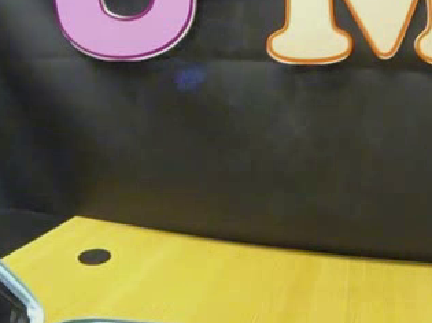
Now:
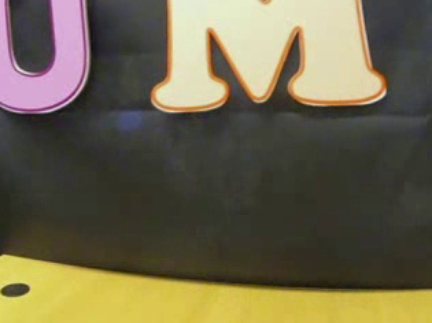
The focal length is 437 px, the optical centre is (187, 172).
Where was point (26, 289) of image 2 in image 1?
[107, 256]
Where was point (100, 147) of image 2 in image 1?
[201, 99]
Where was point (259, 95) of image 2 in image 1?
[385, 51]
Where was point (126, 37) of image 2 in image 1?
out of view
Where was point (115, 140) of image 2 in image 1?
[220, 92]
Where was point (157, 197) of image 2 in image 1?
[264, 158]
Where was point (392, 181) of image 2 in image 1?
out of view
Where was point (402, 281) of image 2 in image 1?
out of view
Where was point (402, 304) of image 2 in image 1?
out of view
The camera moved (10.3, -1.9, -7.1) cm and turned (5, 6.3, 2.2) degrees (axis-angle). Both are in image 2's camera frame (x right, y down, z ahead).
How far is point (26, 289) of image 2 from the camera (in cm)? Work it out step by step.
Match in image 1: (107, 256)
Lens distortion: too large to triangulate
Depth ≈ 77.5 cm
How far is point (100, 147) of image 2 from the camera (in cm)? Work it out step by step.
Match in image 1: (201, 99)
Lens distortion: too large to triangulate
Depth ≈ 78.1 cm
